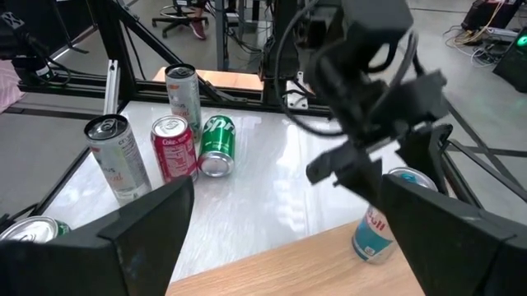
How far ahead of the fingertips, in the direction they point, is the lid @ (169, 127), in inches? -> 12.3
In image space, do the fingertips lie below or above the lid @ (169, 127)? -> below
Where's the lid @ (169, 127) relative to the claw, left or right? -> left
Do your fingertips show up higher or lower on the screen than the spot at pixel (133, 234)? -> higher
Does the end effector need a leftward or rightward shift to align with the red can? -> left
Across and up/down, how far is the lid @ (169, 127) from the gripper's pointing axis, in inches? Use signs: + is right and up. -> -6.2, -2.5
